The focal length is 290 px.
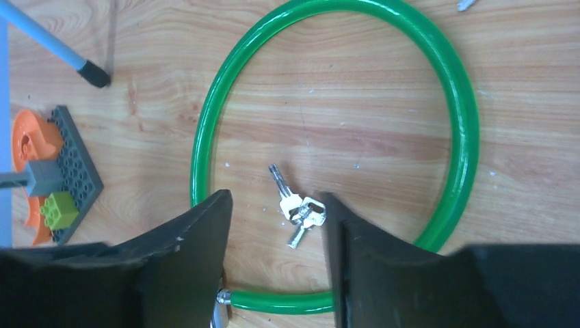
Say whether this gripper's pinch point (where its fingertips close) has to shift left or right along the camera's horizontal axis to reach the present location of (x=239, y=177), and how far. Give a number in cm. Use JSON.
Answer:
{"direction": "left", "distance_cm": 3.1}

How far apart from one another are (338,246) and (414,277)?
0.047 meters

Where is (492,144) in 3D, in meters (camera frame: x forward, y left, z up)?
(0.143, -0.101, 0.009)

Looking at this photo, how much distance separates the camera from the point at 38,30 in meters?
0.254

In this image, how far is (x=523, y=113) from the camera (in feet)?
0.446

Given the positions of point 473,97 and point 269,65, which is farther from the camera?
point 269,65

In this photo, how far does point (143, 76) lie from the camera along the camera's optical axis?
0.279 m

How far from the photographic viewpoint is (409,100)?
0.528 feet

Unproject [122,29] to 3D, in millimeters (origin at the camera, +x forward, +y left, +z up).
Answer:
(293, 166, 135)

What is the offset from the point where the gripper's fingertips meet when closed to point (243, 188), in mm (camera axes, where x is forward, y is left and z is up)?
(75, 27, -2)

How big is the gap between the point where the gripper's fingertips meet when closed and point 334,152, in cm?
5.6

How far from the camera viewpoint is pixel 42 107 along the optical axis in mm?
397

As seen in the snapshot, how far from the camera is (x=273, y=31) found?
0.198 m

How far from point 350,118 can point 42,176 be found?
36.1cm

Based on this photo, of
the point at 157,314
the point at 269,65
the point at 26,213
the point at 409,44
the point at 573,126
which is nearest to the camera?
the point at 157,314

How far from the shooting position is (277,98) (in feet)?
0.671

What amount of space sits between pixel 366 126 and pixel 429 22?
61 millimetres

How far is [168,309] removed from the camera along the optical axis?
7.1 centimetres

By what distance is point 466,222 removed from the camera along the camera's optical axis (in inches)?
5.91

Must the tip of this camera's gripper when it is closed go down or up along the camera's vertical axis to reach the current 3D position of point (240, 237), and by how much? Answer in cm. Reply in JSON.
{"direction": "down", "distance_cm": 4.0}

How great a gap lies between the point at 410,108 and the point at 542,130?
2.29 inches

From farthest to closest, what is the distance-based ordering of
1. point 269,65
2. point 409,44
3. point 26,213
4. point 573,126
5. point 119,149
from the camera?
1. point 26,213
2. point 119,149
3. point 269,65
4. point 409,44
5. point 573,126

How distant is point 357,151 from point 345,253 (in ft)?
0.352

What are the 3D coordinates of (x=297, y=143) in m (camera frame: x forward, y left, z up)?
(0.198, -0.007, 0.012)

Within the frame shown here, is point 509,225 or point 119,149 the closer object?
point 509,225

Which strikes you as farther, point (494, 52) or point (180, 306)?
point (494, 52)

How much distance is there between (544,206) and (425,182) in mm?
51
